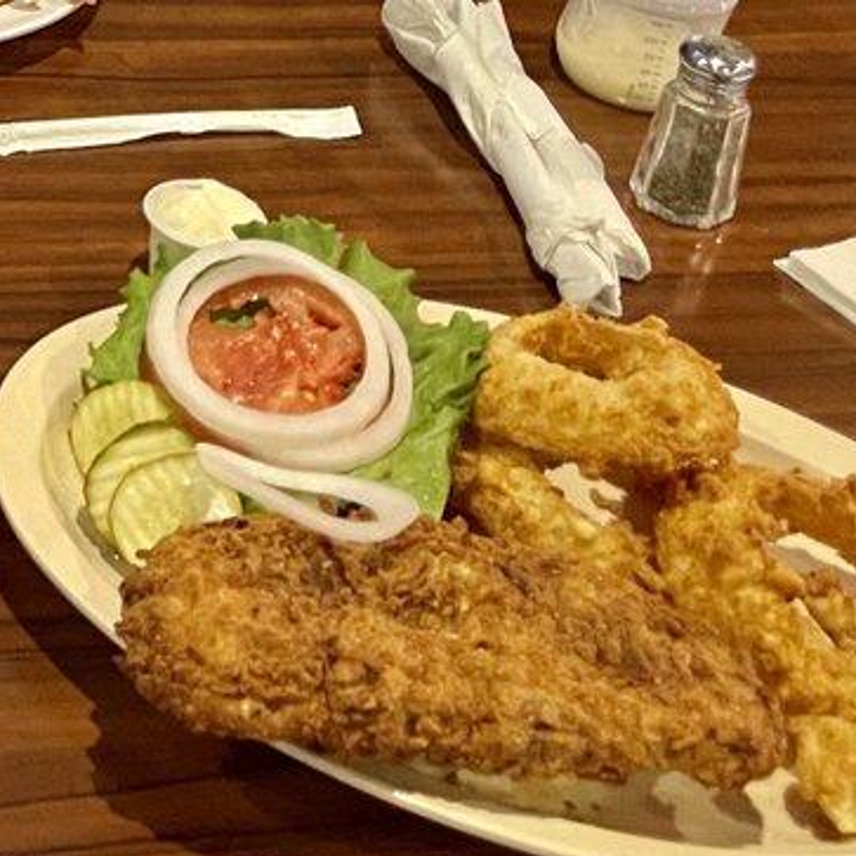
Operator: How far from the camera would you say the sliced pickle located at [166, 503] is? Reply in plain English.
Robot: The camera sees the sliced pickle located at [166, 503] at a depth of 76.3 centimetres.
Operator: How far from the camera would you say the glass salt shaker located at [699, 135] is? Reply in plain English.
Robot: The camera sees the glass salt shaker located at [699, 135] at a depth of 102.7 centimetres.
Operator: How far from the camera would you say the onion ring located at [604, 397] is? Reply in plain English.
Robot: The camera sees the onion ring located at [604, 397] at a depth of 82.5 centimetres.
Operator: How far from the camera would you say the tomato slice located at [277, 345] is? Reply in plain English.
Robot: The camera sees the tomato slice located at [277, 345] at a depth of 81.7 centimetres.
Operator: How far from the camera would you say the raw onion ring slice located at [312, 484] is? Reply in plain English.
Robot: The camera sees the raw onion ring slice located at [312, 484] at a depth of 76.3 centimetres.
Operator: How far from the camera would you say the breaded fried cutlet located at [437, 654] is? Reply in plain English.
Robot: The camera sees the breaded fried cutlet located at [437, 654] at a depth of 71.2 centimetres.
